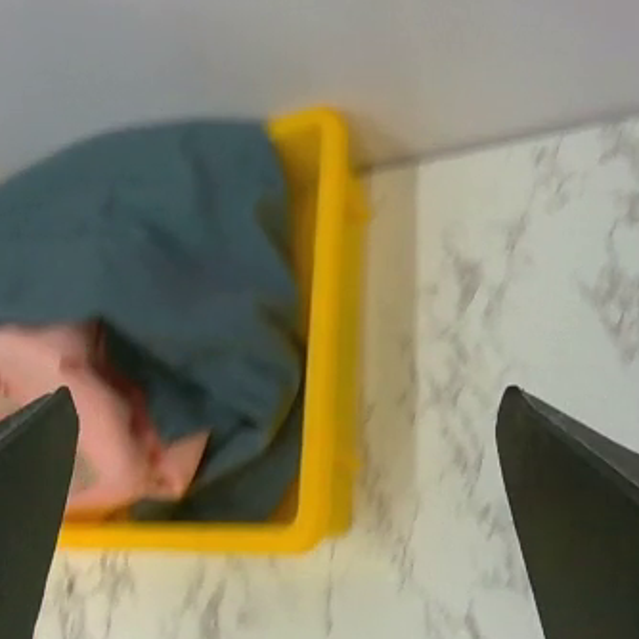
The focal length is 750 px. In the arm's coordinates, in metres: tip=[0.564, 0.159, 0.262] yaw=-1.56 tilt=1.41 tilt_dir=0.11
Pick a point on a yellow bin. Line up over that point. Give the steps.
Yellow bin: pixel (308, 138)
Spot straight below the gripper: (550, 586)
Gap right in the image ≈ -0.082 m
Gap up in the image ≈ 0.244 m
Image right, in the arm's axes = (cos(yaw), sin(yaw)) = (cos(-1.56), sin(-1.56)) = (0.011, -1.000)
Image up, in the arm's axes = (-sin(yaw), cos(yaw)) = (1.000, 0.011)
Move = gap right × image right + gap up × image up = -0.082 × (0.011, -1.000) + 0.244 × (1.000, 0.011) = (0.243, 0.085) m
New position = tip + move = (0.564, 0.159) + (0.243, 0.085) = (0.807, 0.244) m
Length of the move = √(0.243² + 0.085²) = 0.257 m
Already lined up (within 0.02 m)? 0.257 ≥ 0.02, so no
